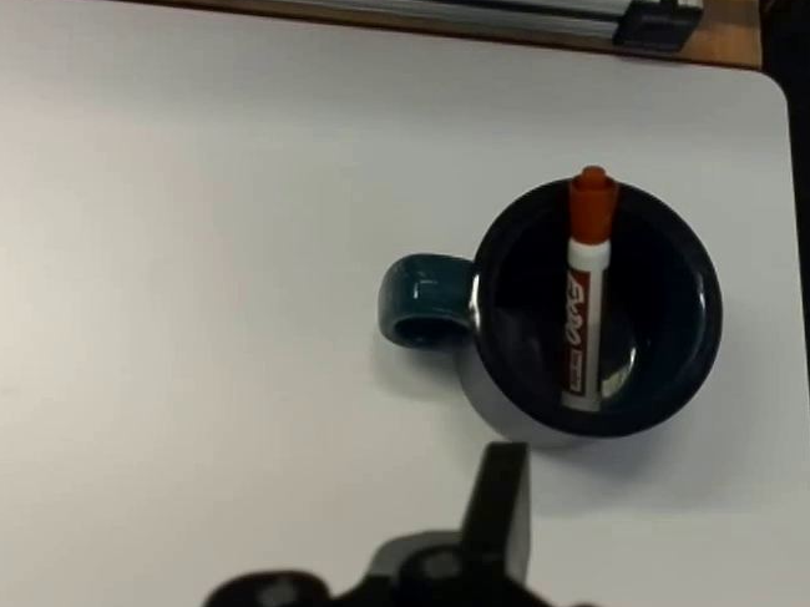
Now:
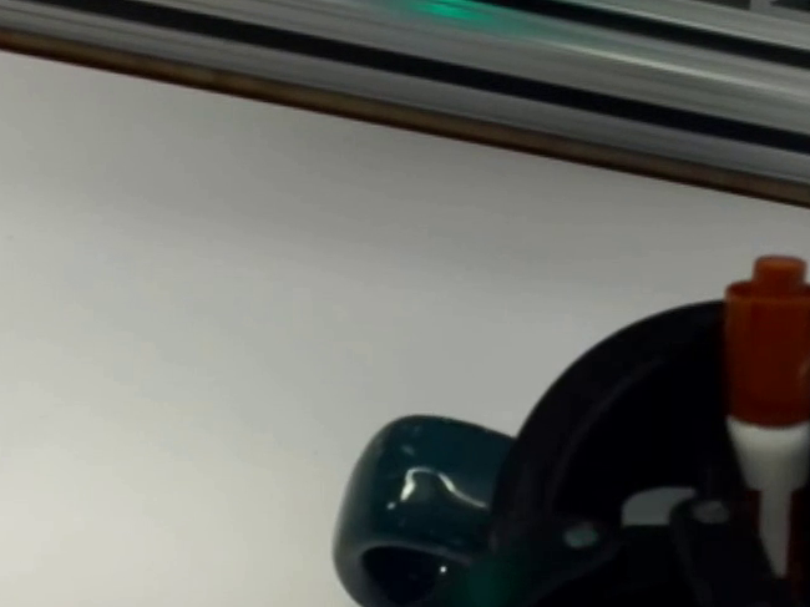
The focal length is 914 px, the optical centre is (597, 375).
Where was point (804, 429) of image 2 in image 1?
[607, 244]
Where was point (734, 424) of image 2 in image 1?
[575, 243]
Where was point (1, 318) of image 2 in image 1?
[112, 202]
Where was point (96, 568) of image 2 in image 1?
[230, 344]
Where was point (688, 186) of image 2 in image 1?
[522, 46]
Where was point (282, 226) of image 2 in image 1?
[265, 112]
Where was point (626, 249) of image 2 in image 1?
[488, 101]
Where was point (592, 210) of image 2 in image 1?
[463, 74]
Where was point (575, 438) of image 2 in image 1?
[498, 266]
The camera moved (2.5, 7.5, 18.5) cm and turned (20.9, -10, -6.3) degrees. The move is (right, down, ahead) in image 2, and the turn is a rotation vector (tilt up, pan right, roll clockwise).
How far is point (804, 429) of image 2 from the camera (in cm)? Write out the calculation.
Match in image 1: (607, 244)
Lens distortion: small
Corrected for the turn = (607, 244) rotated by (-20.9, 10, 6.3) degrees = (767, 594)
Shift in y = 594 - 429 = 165 px
Pixels from centre = 594 - 375 = 219 px
Depth = (focal length * move down - pixels from centre * move ahead) / shift = (914 * 7.5 - 219 * 18.5) / 165 = (6855 - 4051.5) / 165 = 2803.5 / 165 = 17.0 cm
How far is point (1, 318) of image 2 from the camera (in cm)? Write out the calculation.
Match in image 1: (112, 202)
Lens distortion: small
Corrected for the turn = (112, 202) rotated by (-20.9, 10, 6.3) degrees = (308, 500)
Shift in x = 308 - 1 = 307 px
Pixels from centre = 308 - 597 = -289 px
Depth = (focal length * move right - pixels from centre * move ahead) / shift = (914 * 2.5 - (-289) * 18.5) / 307 = (2285 - (-5346.5)) / 307 = 7631.5 / 307 = 24.9 cm
